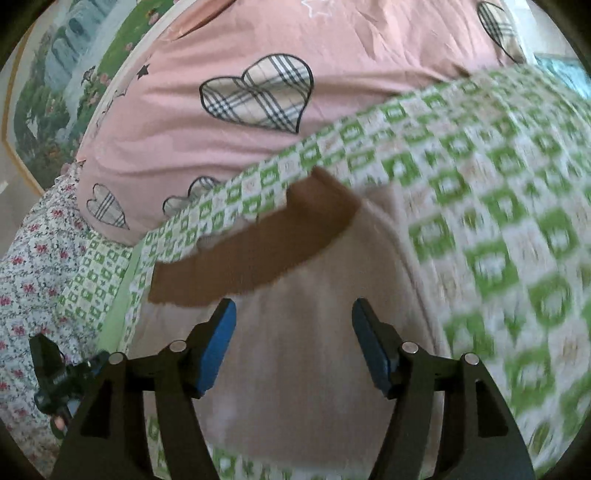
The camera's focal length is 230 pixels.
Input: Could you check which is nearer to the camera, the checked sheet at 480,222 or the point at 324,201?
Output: the checked sheet at 480,222
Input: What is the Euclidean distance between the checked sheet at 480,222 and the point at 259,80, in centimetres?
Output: roughly 37.9 centimeters
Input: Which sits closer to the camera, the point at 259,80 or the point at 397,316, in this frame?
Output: the point at 397,316
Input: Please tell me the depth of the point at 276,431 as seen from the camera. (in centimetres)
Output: roughly 14.6 centimeters
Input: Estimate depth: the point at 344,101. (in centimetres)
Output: roughly 34.4 centimeters
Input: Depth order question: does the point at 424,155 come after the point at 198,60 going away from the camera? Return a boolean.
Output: false
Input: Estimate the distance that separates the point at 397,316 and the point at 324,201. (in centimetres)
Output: roughly 13.7 centimeters
